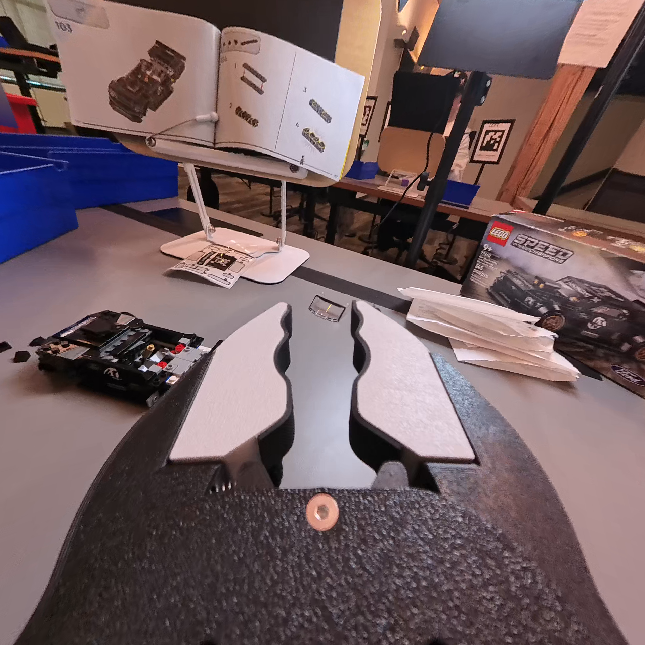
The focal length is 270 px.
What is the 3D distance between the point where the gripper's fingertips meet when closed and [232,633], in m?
0.119

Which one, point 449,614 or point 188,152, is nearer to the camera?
point 449,614

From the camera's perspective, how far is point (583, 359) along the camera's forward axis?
364mm

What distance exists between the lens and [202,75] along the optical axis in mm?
328

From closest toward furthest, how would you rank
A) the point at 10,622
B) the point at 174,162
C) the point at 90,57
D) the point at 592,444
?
the point at 10,622 < the point at 592,444 < the point at 90,57 < the point at 174,162

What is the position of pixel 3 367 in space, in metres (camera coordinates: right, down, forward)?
(-0.271, 0.038, 0.230)

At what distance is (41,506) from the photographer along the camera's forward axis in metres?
0.158

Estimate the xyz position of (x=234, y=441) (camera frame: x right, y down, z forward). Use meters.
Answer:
(-0.021, 0.029, 0.066)

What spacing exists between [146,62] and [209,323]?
322 mm

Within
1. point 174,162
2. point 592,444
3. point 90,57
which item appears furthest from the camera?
point 174,162

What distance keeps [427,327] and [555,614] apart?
13.22 inches

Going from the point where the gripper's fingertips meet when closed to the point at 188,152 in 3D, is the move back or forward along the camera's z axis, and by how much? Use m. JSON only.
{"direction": "forward", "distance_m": 0.208}

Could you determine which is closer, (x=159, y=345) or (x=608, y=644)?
(x=608, y=644)

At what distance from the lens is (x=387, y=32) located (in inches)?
138.51

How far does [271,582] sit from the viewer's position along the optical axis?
42mm

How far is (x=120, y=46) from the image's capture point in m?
0.321

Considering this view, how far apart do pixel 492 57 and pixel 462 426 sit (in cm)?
52.2

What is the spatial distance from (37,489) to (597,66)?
285.7 centimetres

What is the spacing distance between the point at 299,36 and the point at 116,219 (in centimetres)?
46.0

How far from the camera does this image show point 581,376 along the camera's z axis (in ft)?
1.126

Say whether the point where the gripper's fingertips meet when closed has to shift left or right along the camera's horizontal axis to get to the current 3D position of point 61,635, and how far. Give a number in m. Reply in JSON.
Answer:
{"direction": "left", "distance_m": 0.036}

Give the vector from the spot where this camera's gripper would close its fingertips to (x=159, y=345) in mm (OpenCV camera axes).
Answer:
(-157, 30, 117)

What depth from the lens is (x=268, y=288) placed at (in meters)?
0.408

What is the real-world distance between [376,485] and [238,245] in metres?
0.491

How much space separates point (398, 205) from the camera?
5.142 feet

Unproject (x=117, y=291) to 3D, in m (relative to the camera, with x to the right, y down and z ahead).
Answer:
(-0.259, -0.039, 0.342)

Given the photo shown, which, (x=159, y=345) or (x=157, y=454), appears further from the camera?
(x=159, y=345)
